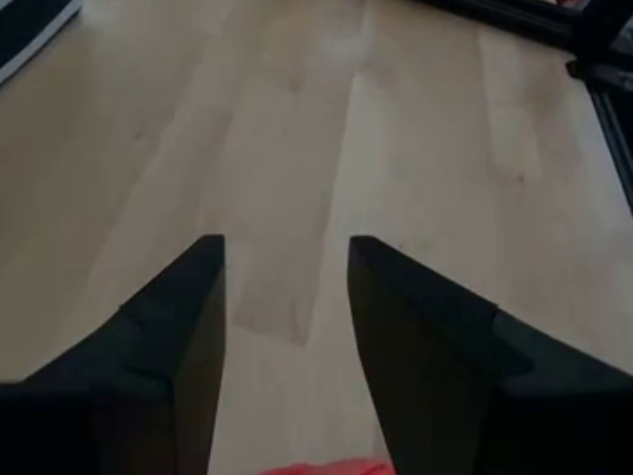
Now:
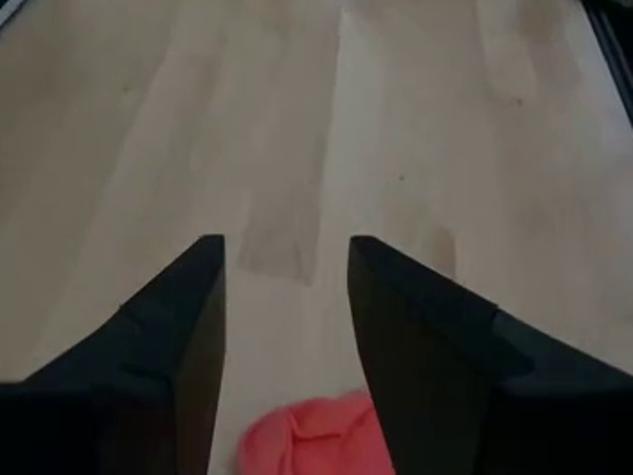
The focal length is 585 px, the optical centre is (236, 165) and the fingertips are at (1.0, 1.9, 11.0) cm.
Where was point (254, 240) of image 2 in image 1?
[254, 295]
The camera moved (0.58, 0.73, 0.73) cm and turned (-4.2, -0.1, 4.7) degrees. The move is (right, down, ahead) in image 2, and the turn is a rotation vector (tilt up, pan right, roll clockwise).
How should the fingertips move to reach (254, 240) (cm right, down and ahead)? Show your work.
In image 1: (254, 295)
Lens distortion: small
With the camera's turn undone = (254, 295) rotated by (4.2, 0.1, -4.7) degrees = (263, 249)
Parallax in x = 263 - 254 = 9 px, too small to triangulate
Estimated depth ~ 34.0 cm
Right of the camera = (x - centre x) * depth / focal length = (254 - 236) * 34.0 / 585 = 1.0 cm
Down from the camera = (y - centre y) * depth / focal length = (240 - 165) * 34.0 / 585 = 4.4 cm
From the fingertips = (right, down, depth) - fingertips = (1.0, 4.4, 34.0) - (1.0, 1.9, 11.0) = (0.0, 2.5, 23.0) cm
Would closing now pinch that exact spot? no
